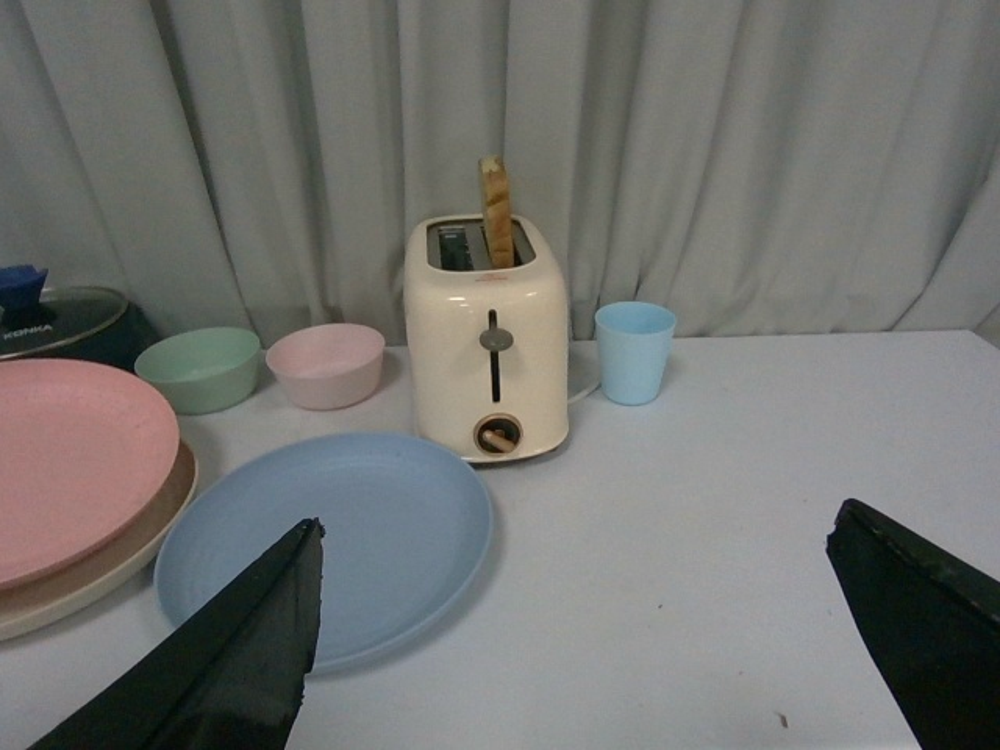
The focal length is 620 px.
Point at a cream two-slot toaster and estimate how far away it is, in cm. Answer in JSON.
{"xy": [488, 328], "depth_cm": 46.2}
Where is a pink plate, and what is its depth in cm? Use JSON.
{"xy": [88, 433], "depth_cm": 52.4}
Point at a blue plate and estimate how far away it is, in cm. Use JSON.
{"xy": [403, 511], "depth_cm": 47.9}
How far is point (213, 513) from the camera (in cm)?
45.8
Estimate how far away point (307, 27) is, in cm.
52.2
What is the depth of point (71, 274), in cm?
66.1
